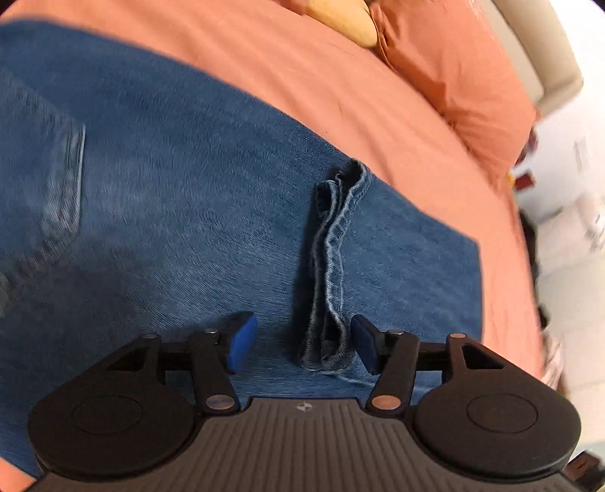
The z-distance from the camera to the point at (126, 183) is 12 centimeters.
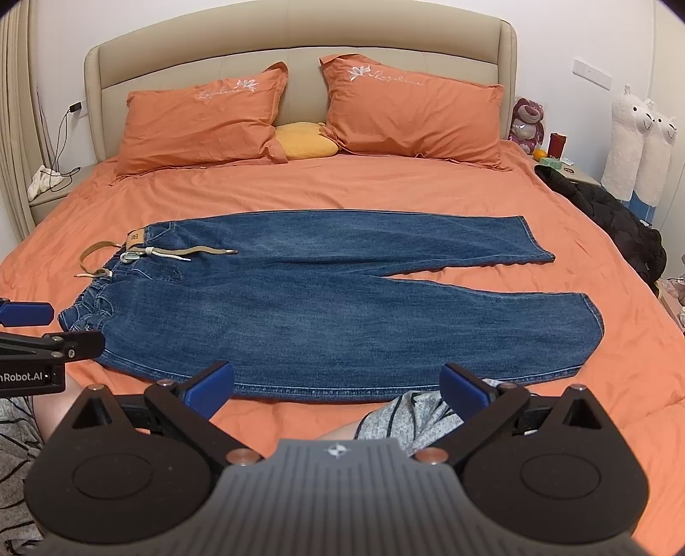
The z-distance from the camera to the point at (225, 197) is 73 centimeters.
